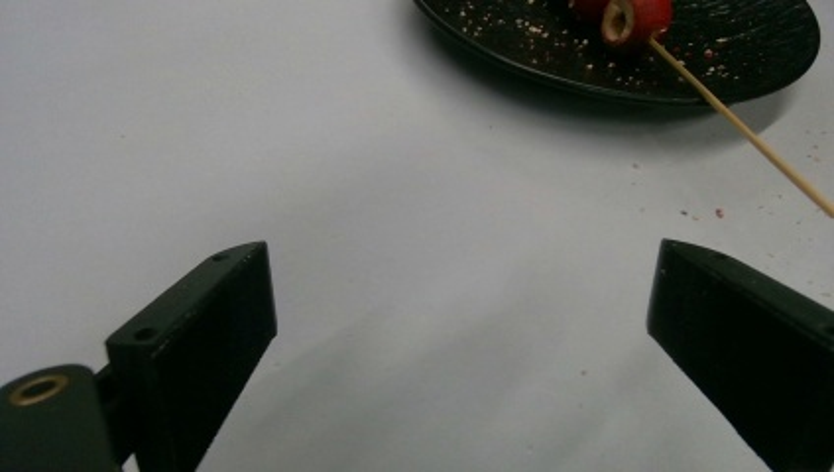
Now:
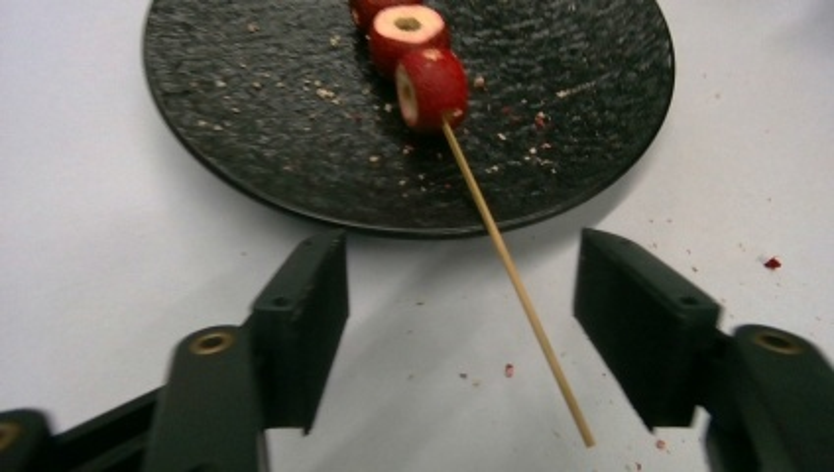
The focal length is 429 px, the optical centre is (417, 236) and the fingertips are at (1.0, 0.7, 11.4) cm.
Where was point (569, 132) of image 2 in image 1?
[737, 60]
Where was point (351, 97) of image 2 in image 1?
[553, 34]
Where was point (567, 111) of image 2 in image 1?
[729, 50]
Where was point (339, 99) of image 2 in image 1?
[545, 34]
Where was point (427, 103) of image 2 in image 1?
[643, 19]
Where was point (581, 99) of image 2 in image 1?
[738, 43]
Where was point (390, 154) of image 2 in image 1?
[597, 66]
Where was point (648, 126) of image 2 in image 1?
[807, 53]
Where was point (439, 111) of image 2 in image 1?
[652, 26]
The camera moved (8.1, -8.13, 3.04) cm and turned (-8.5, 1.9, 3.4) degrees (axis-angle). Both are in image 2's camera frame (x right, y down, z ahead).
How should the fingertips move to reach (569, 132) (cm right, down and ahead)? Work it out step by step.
In image 1: (737, 60)
Lens distortion: small
Without the rotation = (737, 60) rotated by (8.5, -1.9, -3.4) degrees = (726, -34)
Shift in y = -34 − 132 = -166 px
Pixels from centre = -34 − 236 = -270 px
Depth = (focal length × move down − pixels from centre × move ahead) / shift = (429 × (-8.13) − (-270) × 3.04) / (-166) = (-3487.77 − (-820.8)) / (-166) = -2666.97 / (-166) = 16.1 cm
Right of the camera = (x − centre x) × depth / focal length = (569 − 417) × 16.1 / 429 = 5.7 cm
Down from the camera = (y − centre y) × depth / focal length = (132 − 236) × 16.1 / 429 = -3.9 cm
From the fingertips = (right, down, depth) − fingertips = (5.7, -3.9, 16.1) − (1.0, 0.7, 11.4) = (4.7, -4.6, 4.7) cm
If I closed now, would that point be between the fingertips? no
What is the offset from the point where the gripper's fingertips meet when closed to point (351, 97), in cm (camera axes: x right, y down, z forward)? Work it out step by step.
In image 1: (553, 34)
Lens distortion: small
Without the rotation = (553, 34) rotated by (8.5, -1.9, -3.4) degrees = (534, -56)
Shift in x = 534 − 351 = 183 px
Pixels from centre = 534 − 417 = 117 px
Depth = (focal length × move right − pixels from centre × move ahead) / shift = (429 × 8.1 − 117 × 3.04) / 183 = (3474.9 − 355.68) / 183 = 3119.22 / 183 = 17.0 cm
Right of the camera = (x − centre x) × depth / focal length = (351 − 417) × 17.0 / 429 = -2.6 cm
Down from the camera = (y − centre y) × depth / focal length = (97 − 236) × 17.0 / 429 = -5.5 cm
From the fingertips = (right, down, depth) − fingertips = (-2.6, -5.5, 17.0) − (1.0, 0.7, 11.4) = (-3.6, -6.2, 5.6) cm
If I closed now, would that point be between the fingertips? no
